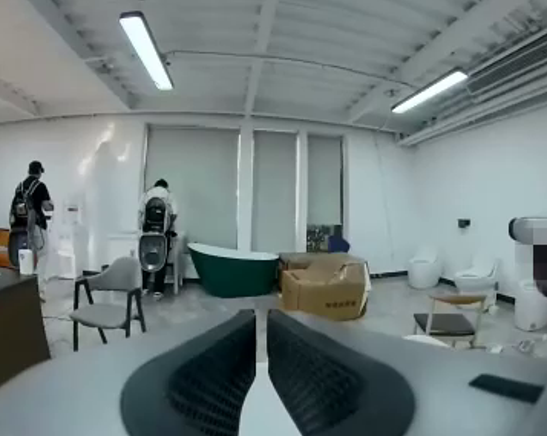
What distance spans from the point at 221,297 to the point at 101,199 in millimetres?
2401

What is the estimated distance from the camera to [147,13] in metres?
1.437

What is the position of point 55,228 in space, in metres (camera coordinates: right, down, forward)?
(-3.425, 0.251, 2.817)

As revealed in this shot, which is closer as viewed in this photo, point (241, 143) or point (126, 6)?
point (126, 6)

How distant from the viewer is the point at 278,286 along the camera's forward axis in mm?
3396

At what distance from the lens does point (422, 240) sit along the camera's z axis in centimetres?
402.7

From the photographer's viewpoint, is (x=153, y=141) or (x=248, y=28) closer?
(x=248, y=28)

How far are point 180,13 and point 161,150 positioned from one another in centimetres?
229.8

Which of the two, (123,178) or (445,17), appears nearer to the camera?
(445,17)

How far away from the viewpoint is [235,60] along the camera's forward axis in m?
2.322

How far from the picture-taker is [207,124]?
11.508 feet

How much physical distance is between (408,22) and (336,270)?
2589mm

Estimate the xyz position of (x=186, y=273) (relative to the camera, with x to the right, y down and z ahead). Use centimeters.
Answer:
(-134.8, 88.0, 344.7)

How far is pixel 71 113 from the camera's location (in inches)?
109.65

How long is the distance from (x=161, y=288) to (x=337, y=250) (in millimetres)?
2672

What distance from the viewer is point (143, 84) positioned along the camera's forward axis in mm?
2667

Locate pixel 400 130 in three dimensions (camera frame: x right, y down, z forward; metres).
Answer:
(2.383, -1.574, 3.855)

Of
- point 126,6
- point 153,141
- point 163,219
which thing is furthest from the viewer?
point 153,141

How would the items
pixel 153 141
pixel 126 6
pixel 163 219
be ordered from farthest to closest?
1. pixel 153 141
2. pixel 163 219
3. pixel 126 6

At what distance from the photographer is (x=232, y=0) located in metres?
1.446

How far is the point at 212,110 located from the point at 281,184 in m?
1.646

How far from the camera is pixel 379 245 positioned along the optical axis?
13.285 feet

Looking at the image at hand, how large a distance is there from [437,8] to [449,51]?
0.432 metres
